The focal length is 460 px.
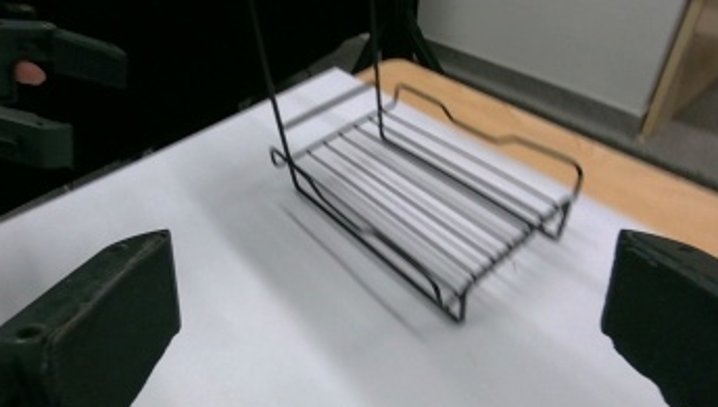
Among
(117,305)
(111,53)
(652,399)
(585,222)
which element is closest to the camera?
(117,305)

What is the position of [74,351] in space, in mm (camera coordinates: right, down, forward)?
(-39, 20, 60)

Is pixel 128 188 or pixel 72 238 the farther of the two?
pixel 128 188

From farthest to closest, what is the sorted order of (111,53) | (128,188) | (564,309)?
(128,188), (564,309), (111,53)

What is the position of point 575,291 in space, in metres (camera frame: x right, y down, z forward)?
(0.146, 0.060, 0.309)

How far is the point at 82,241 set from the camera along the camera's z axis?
39.2 cm

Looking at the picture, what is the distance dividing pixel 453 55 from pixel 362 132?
4.678 ft

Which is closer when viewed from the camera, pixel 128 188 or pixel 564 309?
pixel 564 309

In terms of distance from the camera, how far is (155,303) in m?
0.08

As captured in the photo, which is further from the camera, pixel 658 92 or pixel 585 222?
pixel 658 92

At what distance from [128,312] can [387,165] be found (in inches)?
14.31

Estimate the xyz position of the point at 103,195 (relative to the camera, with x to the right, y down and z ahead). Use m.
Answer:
(-0.251, -0.008, 0.437)

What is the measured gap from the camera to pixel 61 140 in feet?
0.67

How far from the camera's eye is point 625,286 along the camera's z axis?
0.286 feet

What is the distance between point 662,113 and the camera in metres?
1.34

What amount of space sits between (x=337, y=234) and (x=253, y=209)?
0.09m

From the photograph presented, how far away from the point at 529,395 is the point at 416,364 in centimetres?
6.7

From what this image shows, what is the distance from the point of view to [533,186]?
15.30 inches

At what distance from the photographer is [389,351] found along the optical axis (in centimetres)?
28.9

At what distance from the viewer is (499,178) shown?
1.312 feet

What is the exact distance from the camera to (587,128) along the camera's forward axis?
143.1 centimetres

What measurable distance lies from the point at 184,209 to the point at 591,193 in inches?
14.28

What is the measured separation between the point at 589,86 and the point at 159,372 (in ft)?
4.86
